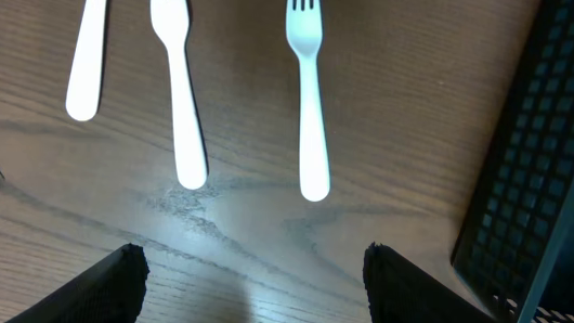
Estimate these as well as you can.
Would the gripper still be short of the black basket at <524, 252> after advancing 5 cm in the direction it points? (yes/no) yes
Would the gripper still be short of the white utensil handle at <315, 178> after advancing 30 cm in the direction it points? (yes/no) no
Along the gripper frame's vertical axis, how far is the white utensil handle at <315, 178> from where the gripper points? 7.0 cm down
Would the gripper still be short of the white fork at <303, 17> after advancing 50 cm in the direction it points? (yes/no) no
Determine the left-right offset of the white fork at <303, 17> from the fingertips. 3.6 cm right
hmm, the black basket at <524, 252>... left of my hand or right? right
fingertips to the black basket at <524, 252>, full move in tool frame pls 16.2 cm right, 7.8 cm down and 8.5 cm forward
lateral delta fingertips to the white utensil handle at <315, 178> 4.8 cm right
